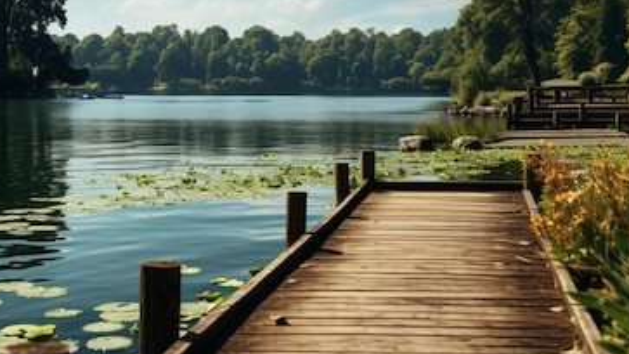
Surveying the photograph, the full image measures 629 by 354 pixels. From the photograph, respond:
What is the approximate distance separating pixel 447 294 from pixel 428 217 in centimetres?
426

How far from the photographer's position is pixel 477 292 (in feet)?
22.7

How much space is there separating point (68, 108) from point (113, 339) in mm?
69172

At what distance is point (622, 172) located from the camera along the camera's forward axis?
6931 mm

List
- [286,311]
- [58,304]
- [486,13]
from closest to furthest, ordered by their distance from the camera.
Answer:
[286,311] → [58,304] → [486,13]

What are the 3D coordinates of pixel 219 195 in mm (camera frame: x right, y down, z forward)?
(-1973, 371, 17219)

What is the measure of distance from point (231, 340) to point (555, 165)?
484 centimetres

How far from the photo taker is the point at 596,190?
739 centimetres

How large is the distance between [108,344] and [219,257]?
4142 mm

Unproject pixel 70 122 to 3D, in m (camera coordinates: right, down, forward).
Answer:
(-13.94, -3.13, 47.28)

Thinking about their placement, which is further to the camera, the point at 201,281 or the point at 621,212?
the point at 201,281

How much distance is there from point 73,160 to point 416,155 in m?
10.4

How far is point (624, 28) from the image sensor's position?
7775 cm

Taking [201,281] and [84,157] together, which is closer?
[201,281]

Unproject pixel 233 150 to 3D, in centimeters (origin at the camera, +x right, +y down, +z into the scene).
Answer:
(-295, -98, 3003)

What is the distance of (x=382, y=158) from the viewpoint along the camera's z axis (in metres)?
24.5

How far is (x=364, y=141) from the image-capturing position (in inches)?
1381

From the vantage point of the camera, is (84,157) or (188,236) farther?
(84,157)

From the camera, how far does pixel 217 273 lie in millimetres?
10136

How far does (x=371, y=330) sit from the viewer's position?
19.0ft

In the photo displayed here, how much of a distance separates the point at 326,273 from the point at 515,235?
2.97 meters

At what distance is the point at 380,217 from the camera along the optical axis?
11104 millimetres

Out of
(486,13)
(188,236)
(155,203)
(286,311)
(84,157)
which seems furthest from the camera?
(486,13)
